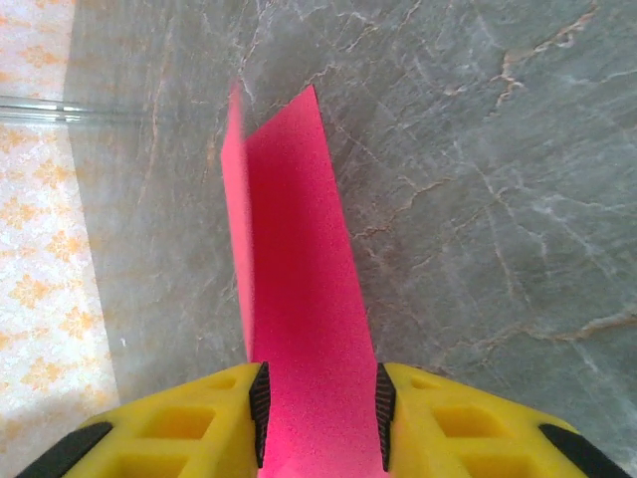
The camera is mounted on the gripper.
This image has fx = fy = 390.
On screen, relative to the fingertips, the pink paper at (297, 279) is higher.
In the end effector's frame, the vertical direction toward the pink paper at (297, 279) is down.
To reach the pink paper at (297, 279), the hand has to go left.
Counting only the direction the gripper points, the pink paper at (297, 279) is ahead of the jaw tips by 9.4 cm.
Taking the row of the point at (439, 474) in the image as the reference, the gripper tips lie above it.
